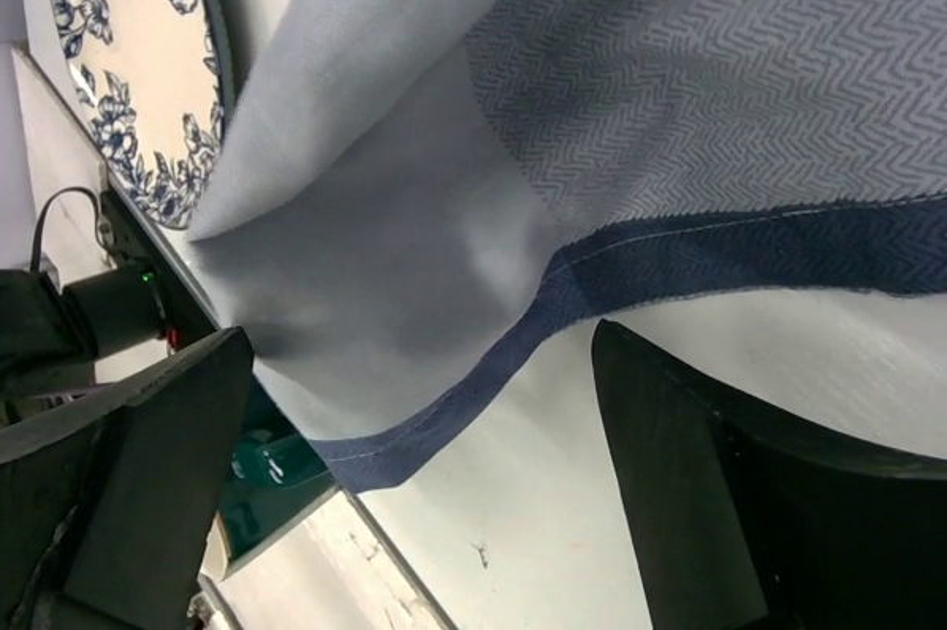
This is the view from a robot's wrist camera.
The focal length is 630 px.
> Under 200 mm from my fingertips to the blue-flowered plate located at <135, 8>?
No
